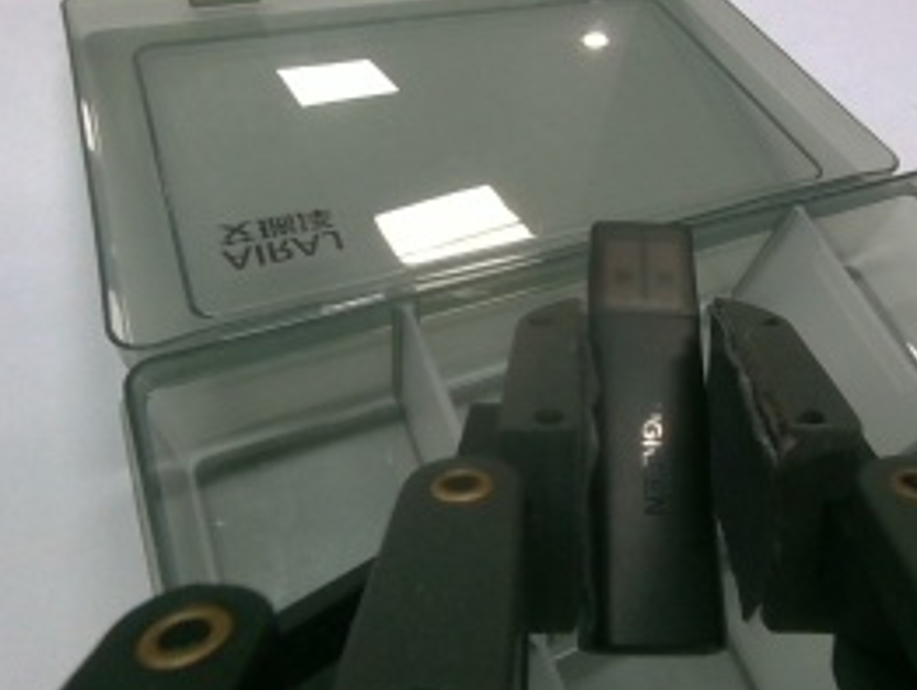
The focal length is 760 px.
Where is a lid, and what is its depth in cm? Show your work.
Position in the image: (369, 134)
Endpoints: (91, 175), (801, 74)
Span in pixels = √((801 - 91)² + (175 - 74)²) = 717 px
Physical span ≈ 22.2 cm
Distance = focal length · physical span / span in pixels = 760 · 22.2 / 717 = 23.5 cm
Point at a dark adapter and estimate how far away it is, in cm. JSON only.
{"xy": [652, 614], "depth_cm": 8.0}
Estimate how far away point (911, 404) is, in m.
0.164
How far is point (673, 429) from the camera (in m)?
0.094
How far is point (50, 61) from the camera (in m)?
0.208
